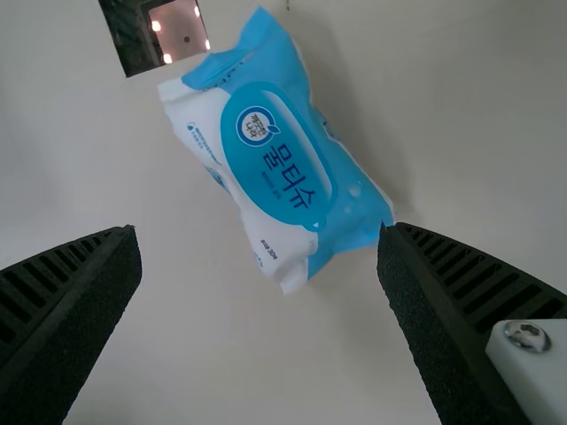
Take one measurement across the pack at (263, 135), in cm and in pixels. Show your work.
Real size ≈ 13.6 cm
Edges: (212, 52), (335, 253)
Size in pixels = √((335 - 212)² + (253 - 52)²) = 236 px
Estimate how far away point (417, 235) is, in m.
0.10
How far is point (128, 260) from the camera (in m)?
0.11
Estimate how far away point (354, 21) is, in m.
0.21
